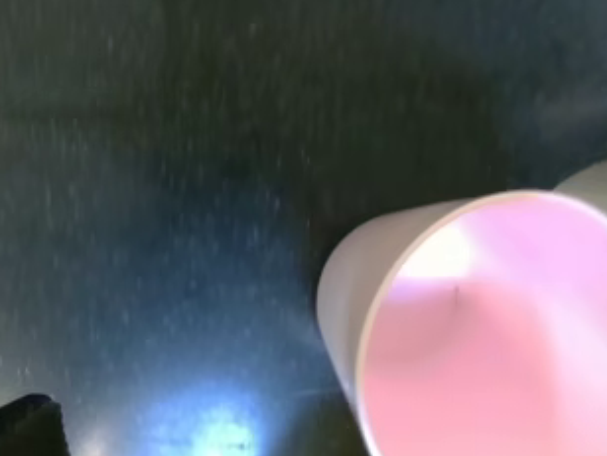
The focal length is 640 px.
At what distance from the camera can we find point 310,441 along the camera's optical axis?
0.733ft

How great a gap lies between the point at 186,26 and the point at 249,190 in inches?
2.21

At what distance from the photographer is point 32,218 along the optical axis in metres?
0.197

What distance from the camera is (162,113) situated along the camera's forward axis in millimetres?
208

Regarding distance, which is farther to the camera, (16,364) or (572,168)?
(572,168)

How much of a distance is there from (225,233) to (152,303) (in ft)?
0.106

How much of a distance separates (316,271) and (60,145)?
0.298ft

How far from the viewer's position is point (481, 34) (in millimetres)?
233

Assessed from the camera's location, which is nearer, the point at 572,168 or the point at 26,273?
the point at 26,273

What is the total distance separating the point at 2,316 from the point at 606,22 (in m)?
0.239

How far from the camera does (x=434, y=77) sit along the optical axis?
9.04 inches

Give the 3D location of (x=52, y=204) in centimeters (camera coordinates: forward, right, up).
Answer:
(19.9, -7.6, 0.7)

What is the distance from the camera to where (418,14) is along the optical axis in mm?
228

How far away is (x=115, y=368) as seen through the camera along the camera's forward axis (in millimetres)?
206

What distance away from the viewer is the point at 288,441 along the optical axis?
0.221 meters

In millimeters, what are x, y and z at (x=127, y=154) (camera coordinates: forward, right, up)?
(205, -55, 23)

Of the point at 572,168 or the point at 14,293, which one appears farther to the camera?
the point at 572,168

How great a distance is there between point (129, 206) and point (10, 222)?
0.113 ft

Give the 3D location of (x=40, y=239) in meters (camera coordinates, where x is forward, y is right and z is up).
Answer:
(0.198, -0.080, -0.004)

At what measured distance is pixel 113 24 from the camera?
20.5 centimetres
